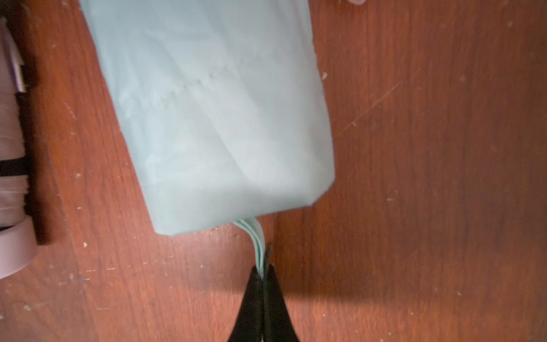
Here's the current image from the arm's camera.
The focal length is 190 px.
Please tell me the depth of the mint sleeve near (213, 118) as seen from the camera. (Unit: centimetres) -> approx. 6.5 cm
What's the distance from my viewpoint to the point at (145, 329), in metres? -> approx. 0.118 m
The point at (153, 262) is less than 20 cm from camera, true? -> yes
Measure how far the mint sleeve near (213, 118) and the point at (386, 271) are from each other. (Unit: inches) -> approx. 4.1 in
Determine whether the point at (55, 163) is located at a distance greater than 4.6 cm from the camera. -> yes
